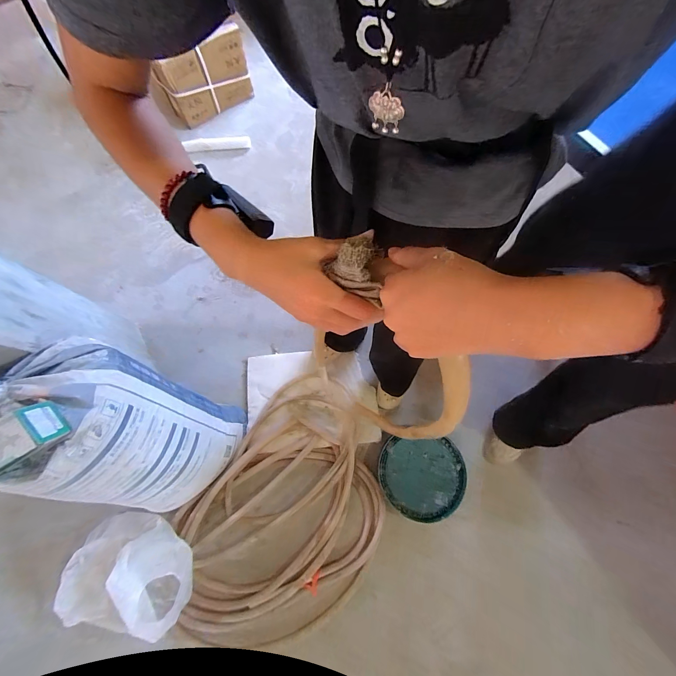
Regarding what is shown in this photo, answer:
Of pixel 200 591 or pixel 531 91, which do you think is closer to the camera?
pixel 531 91

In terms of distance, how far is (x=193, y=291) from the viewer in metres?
1.28

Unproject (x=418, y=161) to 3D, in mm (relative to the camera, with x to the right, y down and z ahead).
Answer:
(85, -187, 319)

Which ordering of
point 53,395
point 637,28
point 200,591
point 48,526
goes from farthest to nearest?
1. point 48,526
2. point 200,591
3. point 53,395
4. point 637,28

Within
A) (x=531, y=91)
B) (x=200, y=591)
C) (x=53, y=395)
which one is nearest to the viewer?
(x=531, y=91)

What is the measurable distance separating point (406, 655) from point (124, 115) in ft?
4.57

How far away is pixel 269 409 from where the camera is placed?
113.2cm

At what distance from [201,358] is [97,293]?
504mm

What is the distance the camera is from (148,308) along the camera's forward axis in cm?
122.2

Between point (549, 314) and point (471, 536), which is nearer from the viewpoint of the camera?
point (549, 314)

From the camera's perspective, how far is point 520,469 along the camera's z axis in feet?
3.65

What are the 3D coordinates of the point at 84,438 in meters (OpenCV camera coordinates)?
(-0.518, 0.205, 0.615)

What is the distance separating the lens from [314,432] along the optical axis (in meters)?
1.09

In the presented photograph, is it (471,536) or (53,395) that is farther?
(471,536)

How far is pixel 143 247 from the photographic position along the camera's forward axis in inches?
51.83

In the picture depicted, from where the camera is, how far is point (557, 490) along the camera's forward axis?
3.774ft

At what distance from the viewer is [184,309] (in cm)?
124.3

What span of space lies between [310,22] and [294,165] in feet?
4.88

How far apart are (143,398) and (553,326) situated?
2.763 ft

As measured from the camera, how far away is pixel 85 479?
64.6 centimetres

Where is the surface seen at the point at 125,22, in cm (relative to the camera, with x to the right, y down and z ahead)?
(-14.0, -20.8, 19.9)

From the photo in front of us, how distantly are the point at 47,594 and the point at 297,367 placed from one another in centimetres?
106.0

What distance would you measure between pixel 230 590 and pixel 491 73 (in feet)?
4.26
